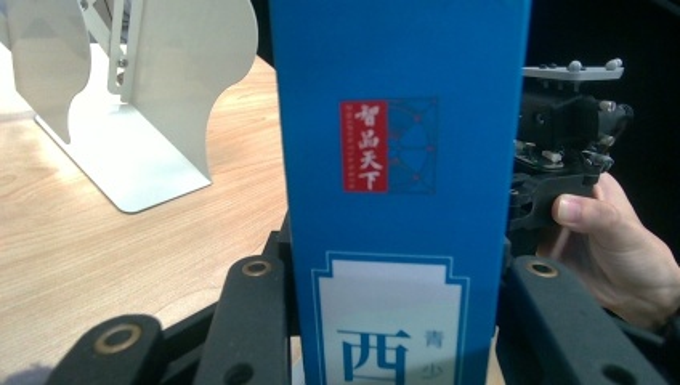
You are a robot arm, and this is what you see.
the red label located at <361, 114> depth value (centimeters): 5.5
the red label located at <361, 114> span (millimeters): 15
